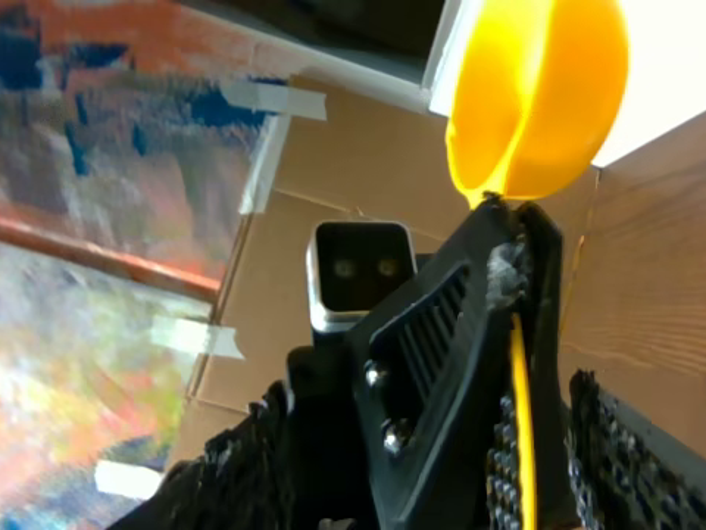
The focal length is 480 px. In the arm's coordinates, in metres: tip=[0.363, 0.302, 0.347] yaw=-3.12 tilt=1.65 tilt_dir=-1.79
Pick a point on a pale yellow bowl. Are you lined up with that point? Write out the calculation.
Pale yellow bowl: pixel (544, 66)
Spot straight below the gripper: (530, 476)
Offset right in the image ≈ 0.079 m
Offset up in the image ≈ 0.022 m
Image right, in the arm's axes = (cos(yaw), sin(yaw)) = (cos(-3.12), sin(-3.12)) = (-1.000, -0.022)
Image up, in the arm's axes = (-sin(yaw), cos(yaw)) = (0.022, -1.000)
Move = offset right * image right + offset up * image up = 0.079 * (-1.000, -0.022) + 0.022 * (0.022, -1.000) = (-0.079, -0.024) m
New position = tip + move = (0.363, 0.302) + (-0.079, -0.024) = (0.284, 0.278) m
Length of the move = sqrt((-0.079)^2 + (-0.024)^2) = 0.083 m
Lined up (within 0.02 m)? 0.083 >= 0.02, so no
